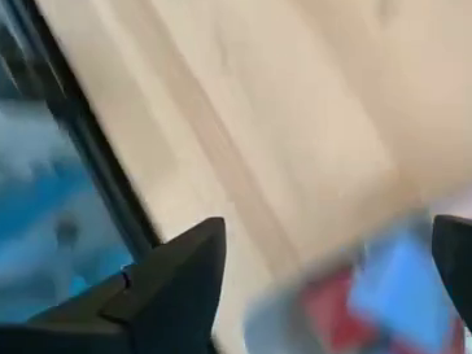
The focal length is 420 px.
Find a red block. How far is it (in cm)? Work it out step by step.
Pixel: (344, 332)
Opposite edges: (324, 281), (353, 349)
Apparent span = sqrt((353 - 324)^2 + (349 - 281)^2) = 74 px
Actual span ≈ 5.1 cm
Distance from the camera = focal length * actual span / apparent span = 420 * 5.1 / 74 = 28.9 cm
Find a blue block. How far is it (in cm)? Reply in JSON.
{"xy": [398, 297], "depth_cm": 23.1}
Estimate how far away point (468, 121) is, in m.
0.268
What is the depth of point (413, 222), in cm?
28.0
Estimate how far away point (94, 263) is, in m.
0.348
